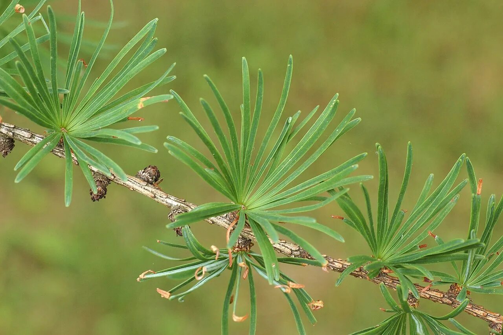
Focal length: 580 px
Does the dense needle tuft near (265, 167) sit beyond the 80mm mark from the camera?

yes

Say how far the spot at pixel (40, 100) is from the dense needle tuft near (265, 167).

~40mm

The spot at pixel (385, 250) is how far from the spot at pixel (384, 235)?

~3mm

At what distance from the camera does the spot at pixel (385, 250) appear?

~104mm

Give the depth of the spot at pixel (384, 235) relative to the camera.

~104mm

